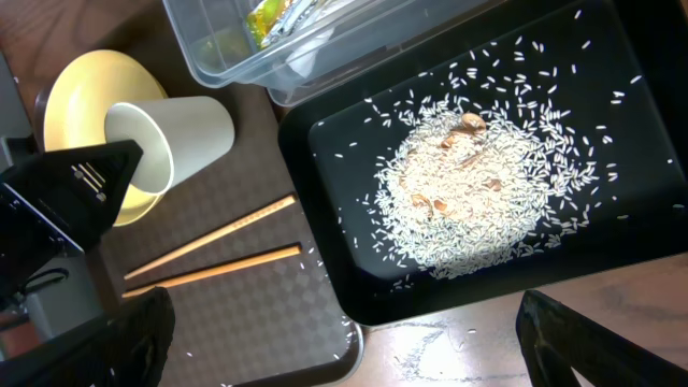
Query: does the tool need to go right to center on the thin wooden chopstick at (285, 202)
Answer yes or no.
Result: No.
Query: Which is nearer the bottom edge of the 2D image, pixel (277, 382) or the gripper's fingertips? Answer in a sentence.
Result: Pixel (277, 382) is nearer the bottom of the 2D image than the gripper's fingertips.
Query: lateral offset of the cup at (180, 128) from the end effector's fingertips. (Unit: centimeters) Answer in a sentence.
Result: For the fingers to line up with the cup at (180, 128), the hand should shift 12.5 cm to the left.
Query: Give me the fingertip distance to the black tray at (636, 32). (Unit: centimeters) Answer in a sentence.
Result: The separation between the fingertips and the black tray at (636, 32) measures 28.2 cm.
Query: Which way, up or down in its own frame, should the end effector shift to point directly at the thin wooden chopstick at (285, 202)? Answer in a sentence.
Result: In the end effector's frame, the vertical direction toward the thin wooden chopstick at (285, 202) is down.
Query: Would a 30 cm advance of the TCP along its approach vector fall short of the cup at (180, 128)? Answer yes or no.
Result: No.
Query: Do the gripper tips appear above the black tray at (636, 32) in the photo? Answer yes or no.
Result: No.
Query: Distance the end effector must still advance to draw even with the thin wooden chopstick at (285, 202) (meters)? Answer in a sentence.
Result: The axial distance from the jaws to the thin wooden chopstick at (285, 202) is 0.223 m.
